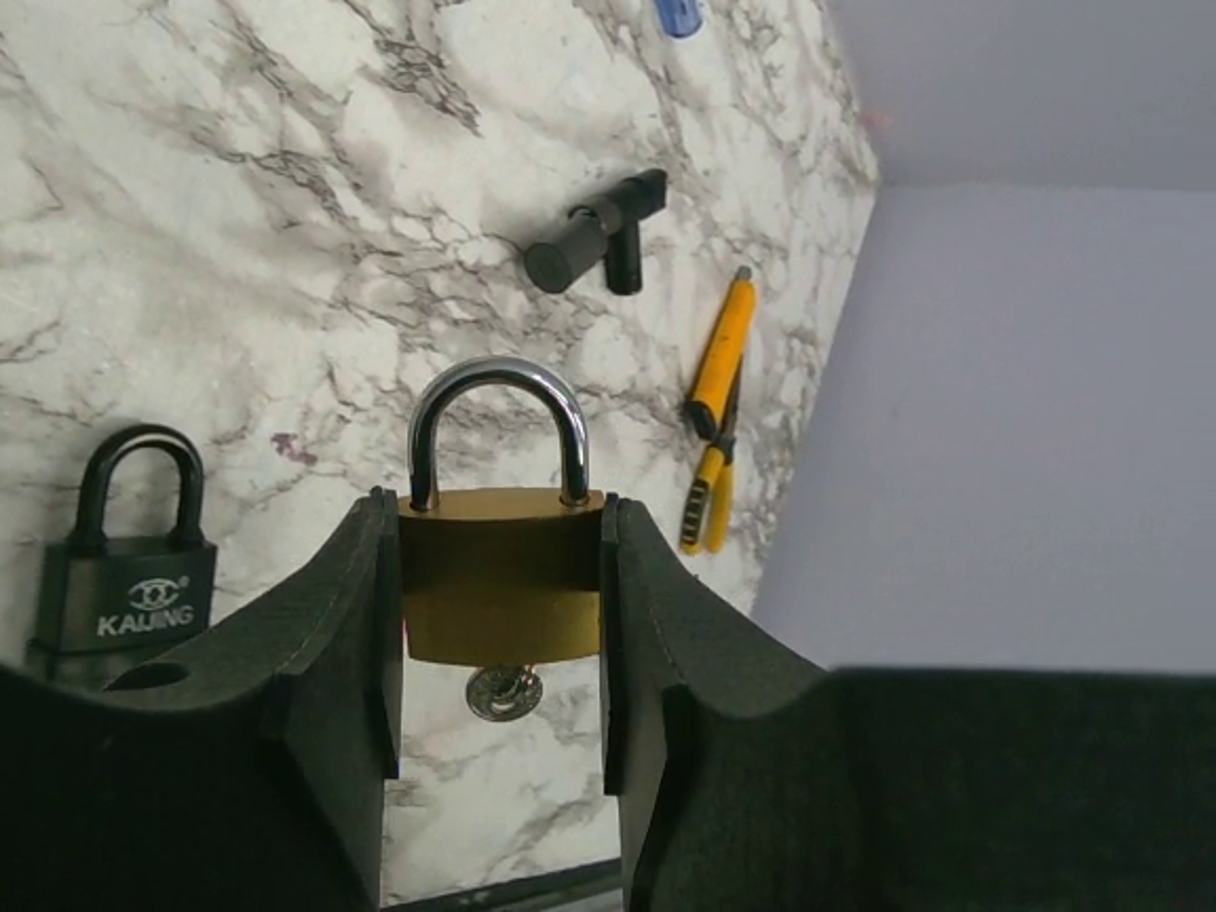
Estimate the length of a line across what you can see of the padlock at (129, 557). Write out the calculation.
Real size ≈ 5.1 cm
Edge pixels: (51, 544), (213, 572)
Size in the image = √((213 − 51)² + (572 − 544)²) = 164 px
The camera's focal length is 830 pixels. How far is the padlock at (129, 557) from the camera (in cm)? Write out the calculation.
Distance from the camera = focal length × real size ÷ size in the image = 830 × 5.1 ÷ 164 = 25.8 cm
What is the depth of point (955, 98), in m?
0.750
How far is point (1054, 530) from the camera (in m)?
0.718
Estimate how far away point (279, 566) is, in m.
0.342
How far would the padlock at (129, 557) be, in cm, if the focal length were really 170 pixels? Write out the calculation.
Distance from the camera = focal length × real size ÷ size in the image = 170 × 5.1 ÷ 164 = 5.3 cm
